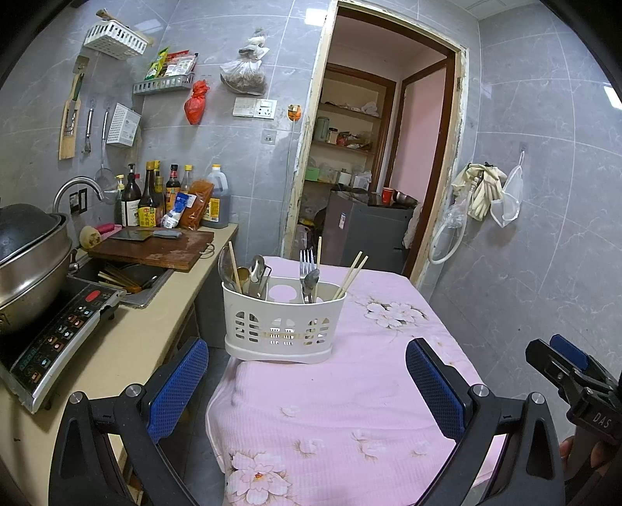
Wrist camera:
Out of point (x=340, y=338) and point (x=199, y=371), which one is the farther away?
Point (x=340, y=338).

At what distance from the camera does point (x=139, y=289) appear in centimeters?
45.3 cm.

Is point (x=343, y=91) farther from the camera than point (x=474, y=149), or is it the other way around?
Point (x=343, y=91).

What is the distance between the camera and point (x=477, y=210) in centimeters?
82.8 cm.

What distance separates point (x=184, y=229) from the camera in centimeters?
82.8 cm.

